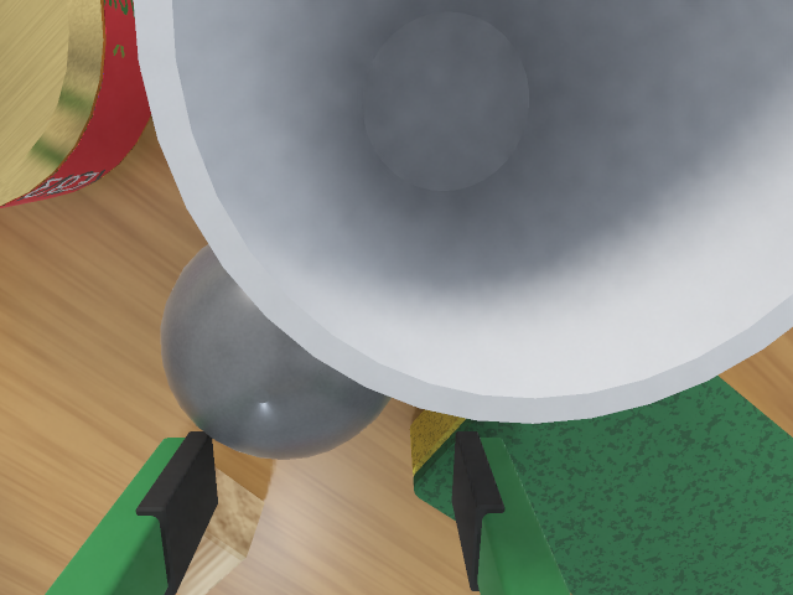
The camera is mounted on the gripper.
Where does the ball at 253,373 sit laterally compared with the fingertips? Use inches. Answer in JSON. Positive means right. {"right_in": -0.5}
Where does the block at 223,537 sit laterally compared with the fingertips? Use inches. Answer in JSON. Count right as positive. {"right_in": -1.4}
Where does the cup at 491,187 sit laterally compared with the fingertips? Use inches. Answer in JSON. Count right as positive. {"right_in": 1.6}
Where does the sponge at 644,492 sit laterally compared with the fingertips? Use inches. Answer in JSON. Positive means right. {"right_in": 3.2}
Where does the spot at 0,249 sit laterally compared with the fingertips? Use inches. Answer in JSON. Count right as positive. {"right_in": -3.8}
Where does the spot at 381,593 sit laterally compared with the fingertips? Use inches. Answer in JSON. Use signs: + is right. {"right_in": 0.4}
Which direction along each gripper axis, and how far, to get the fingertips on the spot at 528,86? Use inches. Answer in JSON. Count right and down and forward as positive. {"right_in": 1.9, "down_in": -3.6, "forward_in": 1.1}
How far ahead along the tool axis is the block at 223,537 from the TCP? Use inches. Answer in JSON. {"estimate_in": 0.7}
